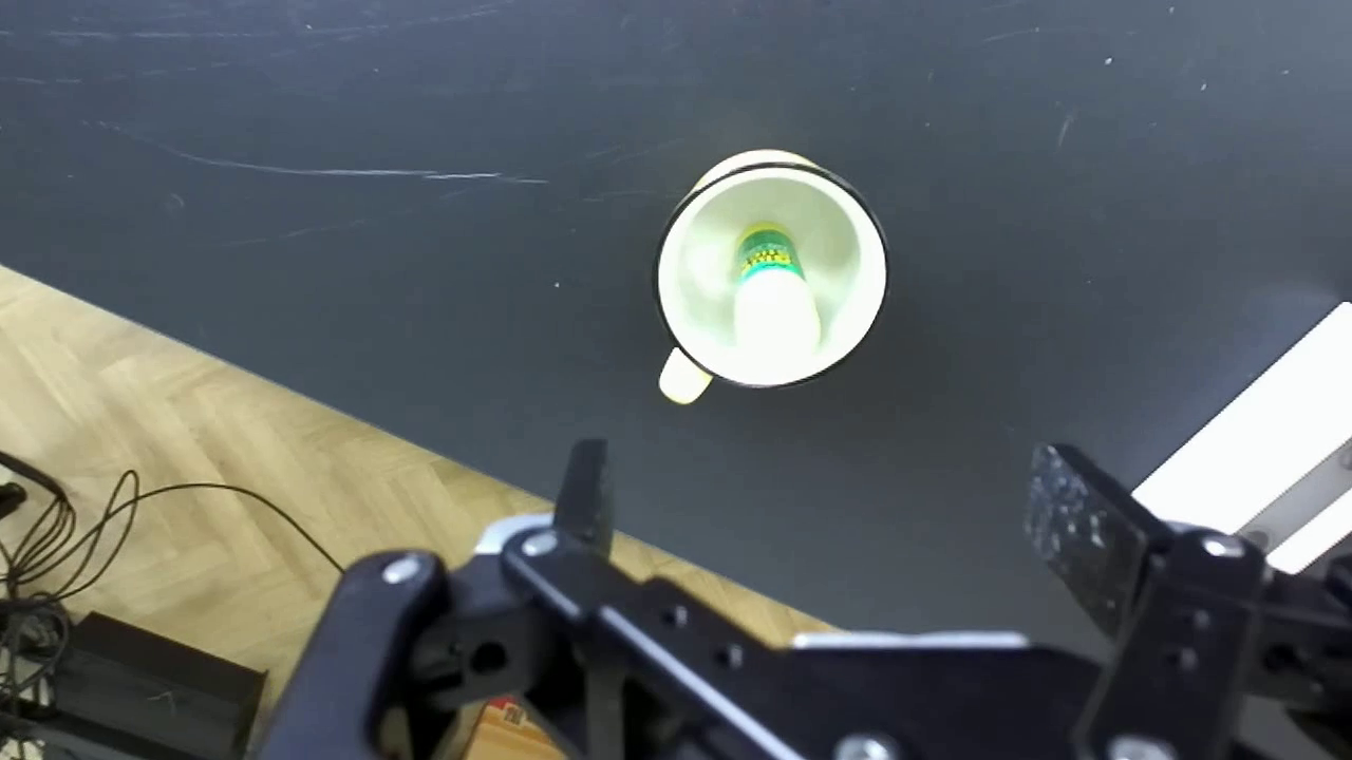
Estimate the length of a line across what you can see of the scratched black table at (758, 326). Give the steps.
Physical size ≈ 62.5 cm
Edge pixels: (147, 326), (1312, 326)
Size in pixels = 1312 − 147 = 1165 px
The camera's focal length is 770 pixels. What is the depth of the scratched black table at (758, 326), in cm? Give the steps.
Depth = focal length × physical size ÷ size in pixels = 770 × 62.5 ÷ 1165 = 41.3 cm
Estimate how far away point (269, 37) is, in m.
0.37
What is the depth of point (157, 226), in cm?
41.3
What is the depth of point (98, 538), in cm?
142.2
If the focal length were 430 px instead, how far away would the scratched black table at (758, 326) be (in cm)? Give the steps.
Depth = focal length × physical size ÷ size in pixels = 430 × 62.5 ÷ 1165 = 23.1 cm
